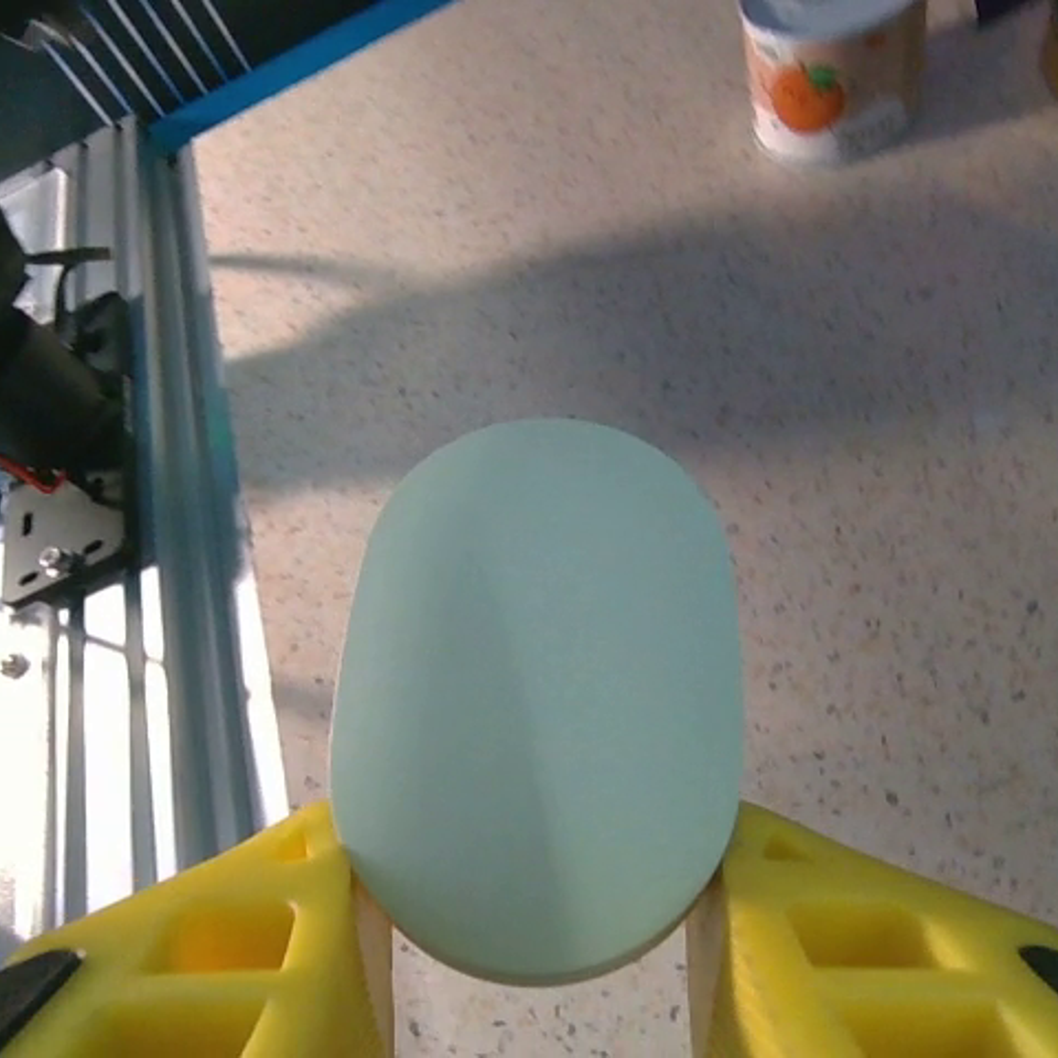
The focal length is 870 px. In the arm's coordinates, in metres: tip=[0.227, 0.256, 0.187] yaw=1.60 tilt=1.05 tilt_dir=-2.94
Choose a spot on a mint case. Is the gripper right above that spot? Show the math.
Mint case: at (538, 695)
Spot straight below the gripper: (542, 858)
Error right in the picture ≈ 0.005 m
Error up in the picture ≈ 0.010 m
Picture right, in the arm's axes = (cos(yaw), sin(yaw)) = (cos(1.60), sin(1.60)) = (-0.029, 1.000)
Picture up, in the arm's axes = (-sin(yaw), cos(yaw)) = (-1.000, -0.029)
Move = error right · picture right + error up · picture up = 0.005 · (-0.029, 1.000) + 0.010 · (-1.000, -0.029) = (-0.010, 0.005) m
Goal = tip + move = (0.227, 0.256) + (-0.010, 0.005) = (0.217, 0.261) m
Length of the move = √((-0.010)² + 0.005²) = 0.011 m
Lined up (within 0.02 m)? 0.011 < 0.02, so yes
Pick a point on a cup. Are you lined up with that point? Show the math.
Cup: at (834, 76)
Spot straight below the gripper: (542, 858)
Error right in the picture ≈ 0.089 m
Error up in the picture ≈ 0.324 m
Picture right, in the arm's axes = (cos(yaw), sin(yaw)) = (cos(1.60), sin(1.60)) = (-0.029, 1.000)
Picture up, in the arm's axes = (-sin(yaw), cos(yaw)) = (-1.000, -0.029)
Move = error right · picture right + error up · picture up = 0.089 · (-0.029, 1.000) + 0.324 · (-1.000, -0.029) = (-0.327, 0.080) m
Goal = tip + move = (0.227, 0.256) + (-0.327, 0.080) = (-0.100, 0.336) m
Length of the move = √((-0.327)² + 0.080²) = 0.337 m
Lined up (within 0.02 m)? 0.337 ≥ 0.02, so no
